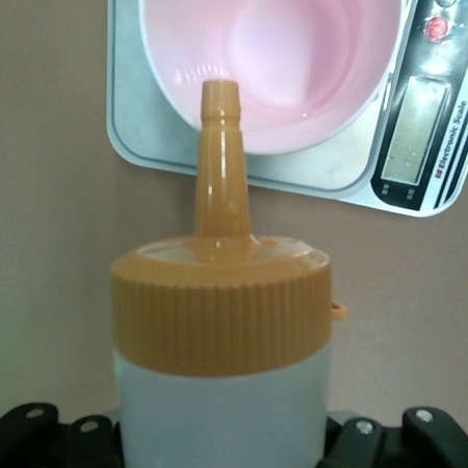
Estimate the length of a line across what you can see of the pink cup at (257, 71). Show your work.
True size ≈ 7.0 cm
Edges: (153, 71), (386, 71)
Apparent size = 386 - 153 = 233 px
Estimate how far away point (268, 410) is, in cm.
8.7
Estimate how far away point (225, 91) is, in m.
0.103
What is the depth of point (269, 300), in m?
0.084
